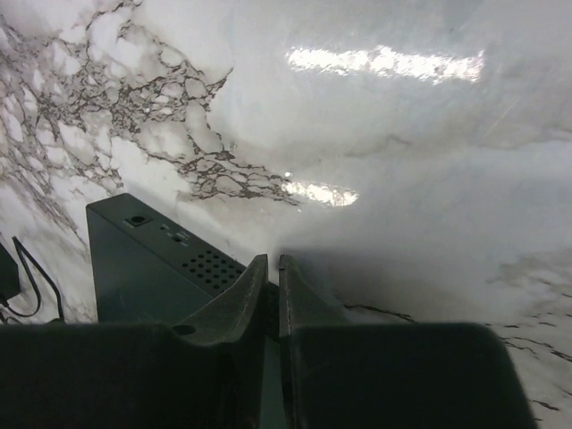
Operator: i need the depth for the point at (114, 97)
Robot: It's about 0.184 m away.
Operator: Say which is nearer to the lens: the point at (423, 80) or the point at (310, 256).
Robot: I'd say the point at (423, 80).
Operator: Report the depth value at the point at (161, 254).
Robot: Roughly 0.164 m from the viewpoint.
Operator: How far is the point at (194, 127) from where the picture was taken?
Robot: Depth: 0.158 m.
Operator: If I drew a straight line from the point at (12, 280) to the point at (114, 97), how long would it be?
Robot: The distance is about 0.330 m.
Operator: Is it the point at (519, 130) or the point at (12, 280) that's farther from the camera?
Robot: The point at (12, 280) lies farther out.
